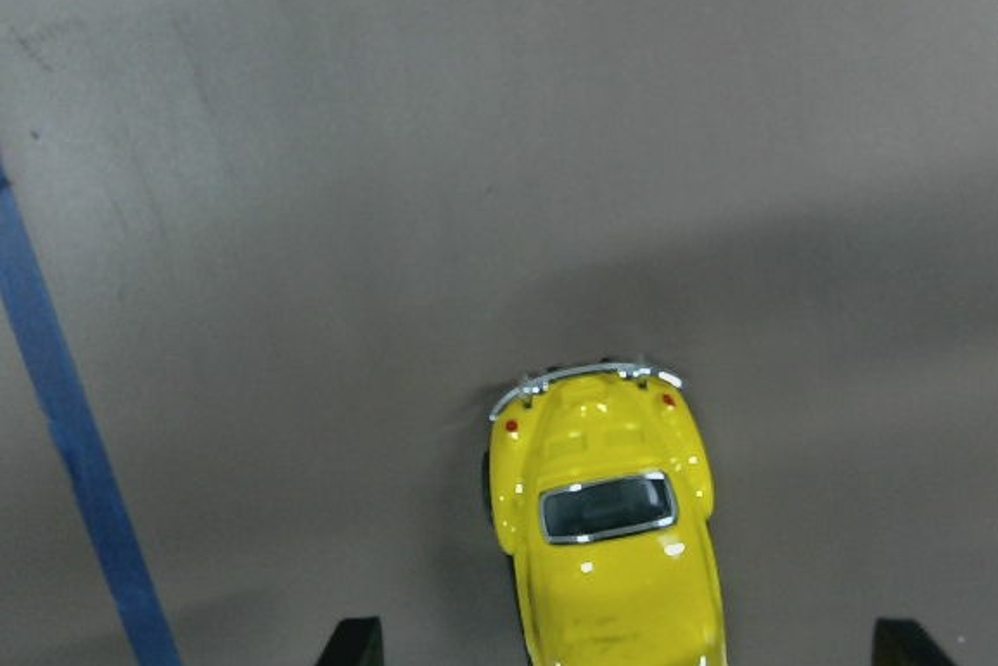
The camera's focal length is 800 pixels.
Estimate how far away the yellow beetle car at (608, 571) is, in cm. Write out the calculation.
Physical size ≈ 3.9 cm
Opposite edges: (515, 584), (712, 558)
Size in pixels = √((712 - 515)² + (584 - 558)²) = 199 px
Depth = focal length · physical size / size in pixels = 800 · 3.9 / 199 = 15.7 cm
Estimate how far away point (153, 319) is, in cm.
17.3
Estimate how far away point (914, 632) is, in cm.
13.8
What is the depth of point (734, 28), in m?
0.165
